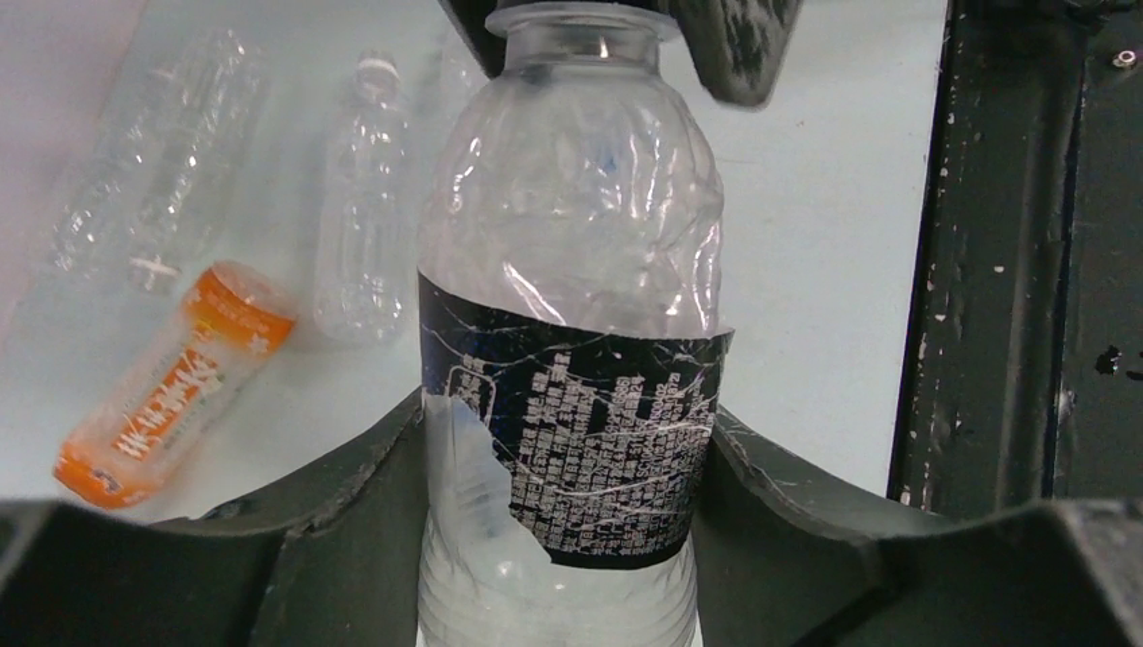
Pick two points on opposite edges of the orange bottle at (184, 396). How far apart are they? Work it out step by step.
True size ≈ 5.9 cm
Endpoints: (139, 359), (212, 419)
Size in pixels = sqrt((212 - 139)^2 + (419 - 359)^2) = 94 px
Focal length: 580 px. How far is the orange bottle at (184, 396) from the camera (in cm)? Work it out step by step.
Depth = focal length * true size / size in pixels = 580 * 5.9 / 94 = 36.4 cm
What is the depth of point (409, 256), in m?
0.406
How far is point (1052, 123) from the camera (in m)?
0.308
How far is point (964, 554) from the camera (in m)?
0.042
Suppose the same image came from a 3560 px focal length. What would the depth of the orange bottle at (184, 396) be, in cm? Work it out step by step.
Depth = focal length * true size / size in pixels = 3560 * 5.9 / 94 = 223.4 cm
